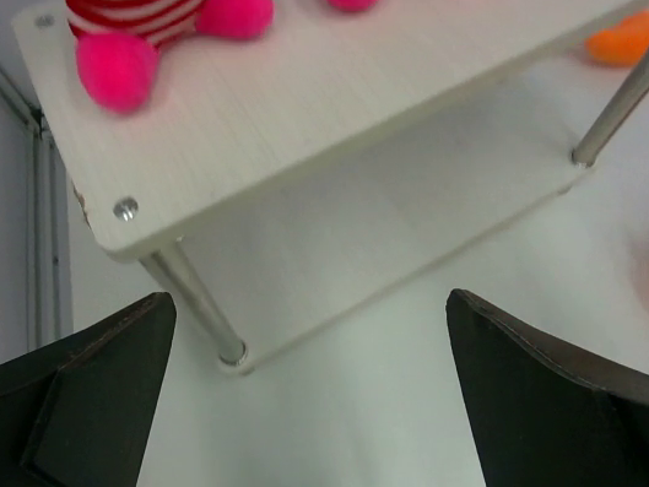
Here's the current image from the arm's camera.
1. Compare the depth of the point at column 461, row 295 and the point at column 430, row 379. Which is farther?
The point at column 430, row 379.
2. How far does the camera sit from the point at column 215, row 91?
Around 26.0 centimetres.
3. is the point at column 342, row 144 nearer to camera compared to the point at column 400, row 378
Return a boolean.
True
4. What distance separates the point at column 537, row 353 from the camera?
Around 9.4 centimetres.
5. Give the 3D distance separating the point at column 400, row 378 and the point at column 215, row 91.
Around 38.0 centimetres.
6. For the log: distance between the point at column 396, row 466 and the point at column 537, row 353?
Around 44.5 centimetres.
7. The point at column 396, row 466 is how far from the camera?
Around 48.8 centimetres.
